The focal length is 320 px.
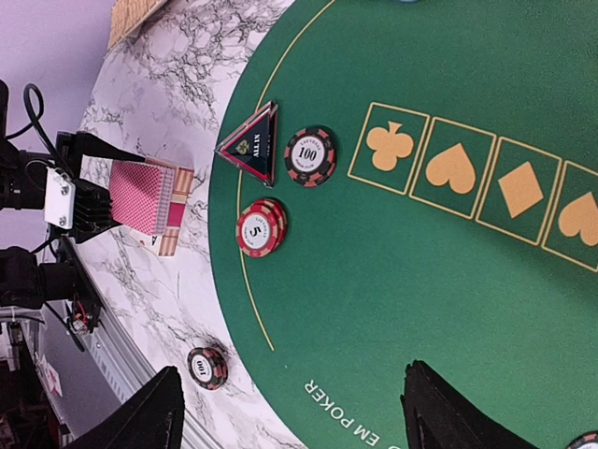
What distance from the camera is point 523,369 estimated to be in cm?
14.7

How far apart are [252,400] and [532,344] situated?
0.224m

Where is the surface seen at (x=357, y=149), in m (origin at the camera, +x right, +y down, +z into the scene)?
(0.045, -0.050, 0.214)

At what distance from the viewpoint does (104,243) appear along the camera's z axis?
1.313 feet

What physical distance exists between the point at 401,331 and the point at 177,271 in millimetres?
220

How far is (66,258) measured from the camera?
46.3cm

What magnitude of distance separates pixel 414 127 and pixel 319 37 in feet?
0.374

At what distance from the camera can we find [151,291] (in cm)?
33.2

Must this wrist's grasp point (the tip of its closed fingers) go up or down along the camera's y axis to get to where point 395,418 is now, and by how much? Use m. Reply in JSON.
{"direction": "down", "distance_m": 0.084}

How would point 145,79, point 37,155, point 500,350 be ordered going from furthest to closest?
1. point 145,79
2. point 37,155
3. point 500,350

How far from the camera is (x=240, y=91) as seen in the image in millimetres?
275

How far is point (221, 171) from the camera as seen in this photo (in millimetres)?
279

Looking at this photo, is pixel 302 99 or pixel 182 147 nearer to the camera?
pixel 302 99

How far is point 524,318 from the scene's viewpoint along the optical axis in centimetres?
15.1

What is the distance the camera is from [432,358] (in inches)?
7.04

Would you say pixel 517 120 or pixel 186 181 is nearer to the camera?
pixel 517 120

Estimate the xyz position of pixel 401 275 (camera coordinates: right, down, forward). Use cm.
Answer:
(6.9, 3.4, 19.4)

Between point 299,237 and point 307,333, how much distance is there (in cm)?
7.1

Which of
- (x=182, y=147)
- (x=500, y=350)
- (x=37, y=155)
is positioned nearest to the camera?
(x=500, y=350)

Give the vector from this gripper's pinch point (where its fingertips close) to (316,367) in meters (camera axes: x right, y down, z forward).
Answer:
(0.017, 0.055, 0.127)

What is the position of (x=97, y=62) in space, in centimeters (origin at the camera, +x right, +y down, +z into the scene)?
(-36.8, -30.3, 48.3)

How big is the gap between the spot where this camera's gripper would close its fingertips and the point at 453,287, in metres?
0.128

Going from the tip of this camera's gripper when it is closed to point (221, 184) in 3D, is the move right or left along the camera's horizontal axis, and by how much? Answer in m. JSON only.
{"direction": "left", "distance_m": 0.062}

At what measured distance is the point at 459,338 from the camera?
17.1 centimetres

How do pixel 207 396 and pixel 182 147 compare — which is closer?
pixel 207 396

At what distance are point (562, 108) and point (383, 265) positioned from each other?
15.8 centimetres

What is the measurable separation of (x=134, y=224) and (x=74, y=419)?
1.947 ft
